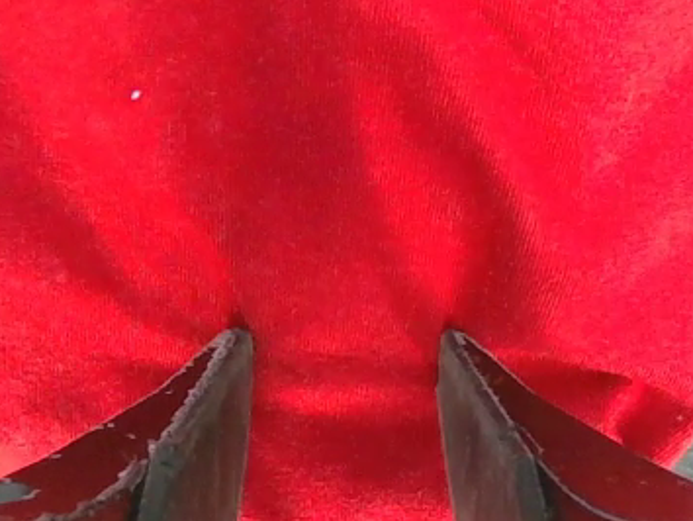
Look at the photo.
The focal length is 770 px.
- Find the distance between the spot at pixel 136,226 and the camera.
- 14.0cm
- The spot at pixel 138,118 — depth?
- 13.5cm
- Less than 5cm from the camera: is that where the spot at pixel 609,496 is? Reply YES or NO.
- NO
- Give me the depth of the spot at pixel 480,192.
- 13.6cm
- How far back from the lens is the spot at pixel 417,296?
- 14.4cm
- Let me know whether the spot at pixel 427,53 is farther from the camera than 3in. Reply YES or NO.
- YES
